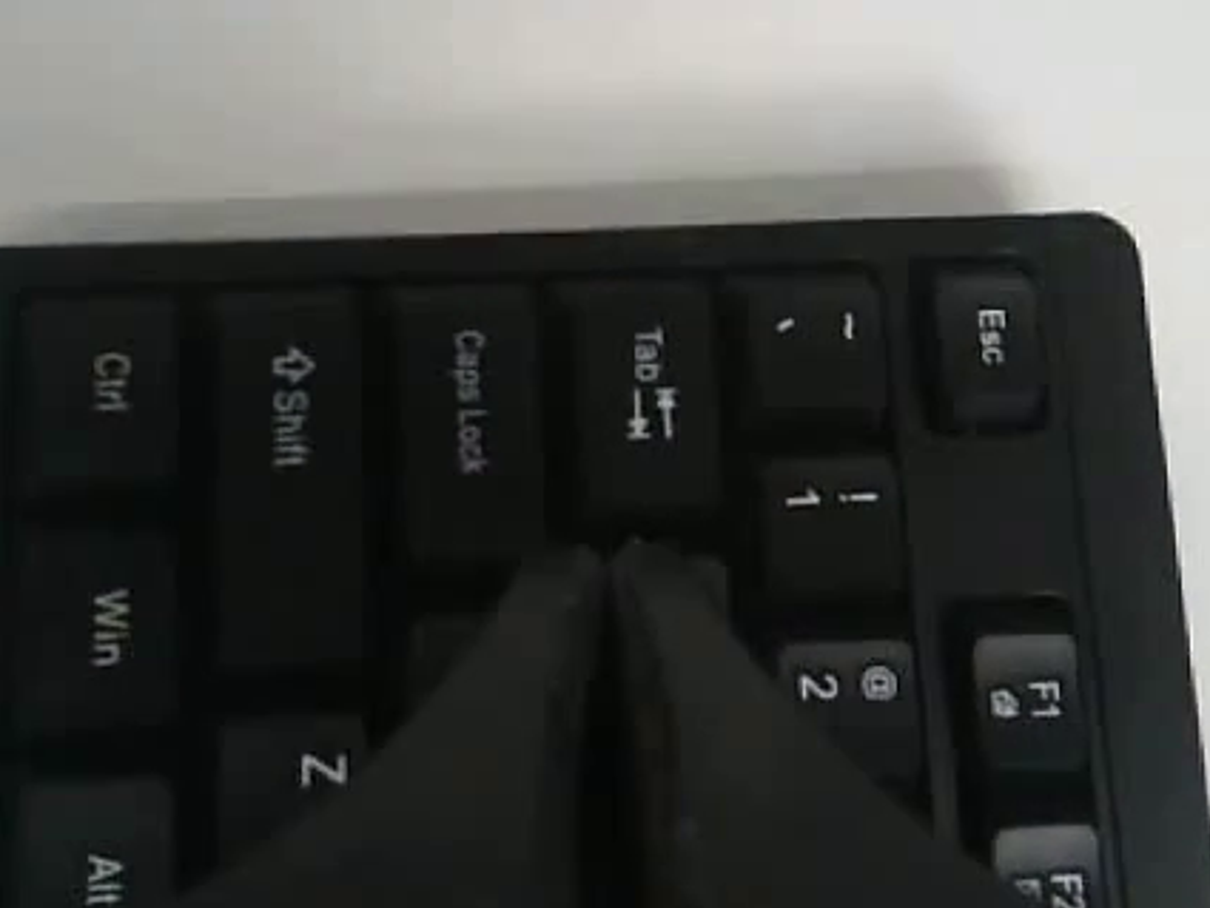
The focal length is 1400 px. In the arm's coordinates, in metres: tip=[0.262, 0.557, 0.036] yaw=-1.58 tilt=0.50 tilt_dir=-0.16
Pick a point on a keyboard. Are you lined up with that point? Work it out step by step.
Keyboard: pixel (206, 499)
Where the gripper would land: (562, 668)
Error right in the picture ≈ -0.039 m
Error up in the picture ≈ 0.019 m
Picture right, in the arm's axes = (cos(yaw), sin(yaw)) = (cos(-1.58), sin(-1.58)) = (-0.009, -1.000)
Picture up, in the arm's axes = (-sin(yaw), cos(yaw)) = (1.000, -0.009)
Move = error right × picture right + error up × picture up = -0.039 × (-0.009, -1.000) + 0.019 × (1.000, -0.009) = (0.019, 0.039) m
Goal = tip + move = (0.262, 0.557) + (0.019, 0.039) = (0.281, 0.596) m
Length of the move = √(0.019² + 0.039²) = 0.043 m
Lined up (within 0.02 m)? 0.043 ≥ 0.02, so no
